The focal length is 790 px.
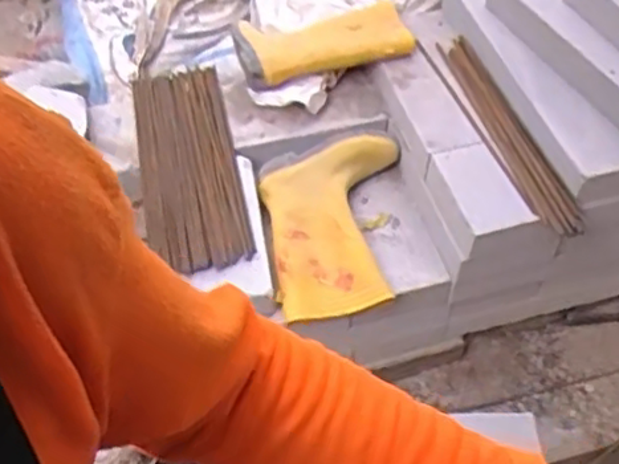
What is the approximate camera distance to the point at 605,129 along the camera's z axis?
1389 mm

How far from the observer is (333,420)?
1.537ft

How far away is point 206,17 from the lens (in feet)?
6.051

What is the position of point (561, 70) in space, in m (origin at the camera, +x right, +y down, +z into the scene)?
(0.477, -0.305, 1.485)

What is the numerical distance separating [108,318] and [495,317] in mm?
1408

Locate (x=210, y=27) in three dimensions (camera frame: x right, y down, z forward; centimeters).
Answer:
(-23.2, -47.8, 184.3)

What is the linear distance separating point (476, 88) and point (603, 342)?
623 millimetres

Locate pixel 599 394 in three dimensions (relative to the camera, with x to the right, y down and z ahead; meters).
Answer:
(0.606, 0.339, 1.633)

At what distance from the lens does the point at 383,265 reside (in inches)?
57.81

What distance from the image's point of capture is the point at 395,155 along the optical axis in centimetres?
152.2

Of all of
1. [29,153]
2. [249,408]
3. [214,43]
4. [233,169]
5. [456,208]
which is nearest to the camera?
[29,153]

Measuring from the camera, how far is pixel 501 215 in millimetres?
1352

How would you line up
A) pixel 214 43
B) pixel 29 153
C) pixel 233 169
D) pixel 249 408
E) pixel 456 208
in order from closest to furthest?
pixel 29 153, pixel 249 408, pixel 456 208, pixel 233 169, pixel 214 43

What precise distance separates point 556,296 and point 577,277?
0.217ft

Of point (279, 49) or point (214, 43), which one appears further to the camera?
point (214, 43)

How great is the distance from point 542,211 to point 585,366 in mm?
491

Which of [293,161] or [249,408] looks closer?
[249,408]

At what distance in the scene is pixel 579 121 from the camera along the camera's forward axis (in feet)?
4.656

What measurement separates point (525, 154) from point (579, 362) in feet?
1.718

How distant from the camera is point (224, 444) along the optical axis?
1.553 feet

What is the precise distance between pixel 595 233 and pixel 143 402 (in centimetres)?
124.4

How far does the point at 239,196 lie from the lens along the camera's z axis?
151.4cm

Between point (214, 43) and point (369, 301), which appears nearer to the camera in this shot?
point (369, 301)
